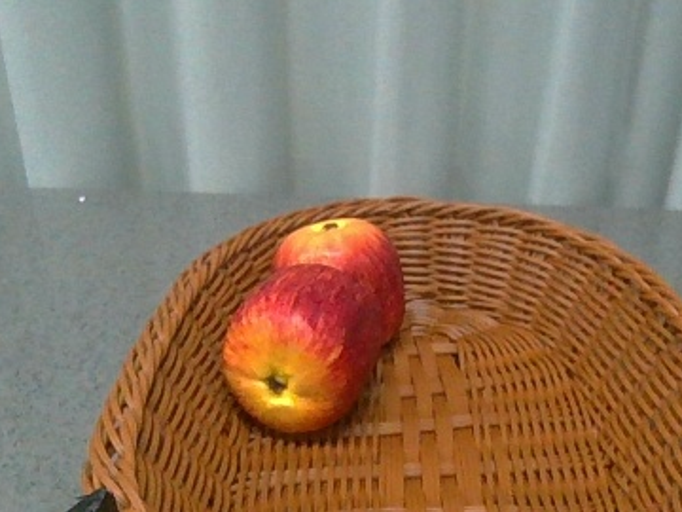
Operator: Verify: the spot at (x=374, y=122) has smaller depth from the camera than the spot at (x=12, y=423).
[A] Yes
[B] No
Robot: [B]
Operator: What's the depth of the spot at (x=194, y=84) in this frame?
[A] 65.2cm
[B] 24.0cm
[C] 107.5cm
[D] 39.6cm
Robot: [A]
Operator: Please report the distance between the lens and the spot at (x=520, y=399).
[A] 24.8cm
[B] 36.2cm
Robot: [B]
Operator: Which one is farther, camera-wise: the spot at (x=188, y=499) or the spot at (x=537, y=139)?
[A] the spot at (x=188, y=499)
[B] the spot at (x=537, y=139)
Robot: [B]
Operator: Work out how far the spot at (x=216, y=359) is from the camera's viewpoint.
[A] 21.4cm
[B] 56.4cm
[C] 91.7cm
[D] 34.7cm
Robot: [D]
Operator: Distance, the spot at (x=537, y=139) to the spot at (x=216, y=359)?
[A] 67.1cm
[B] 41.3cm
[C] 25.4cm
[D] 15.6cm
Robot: [B]
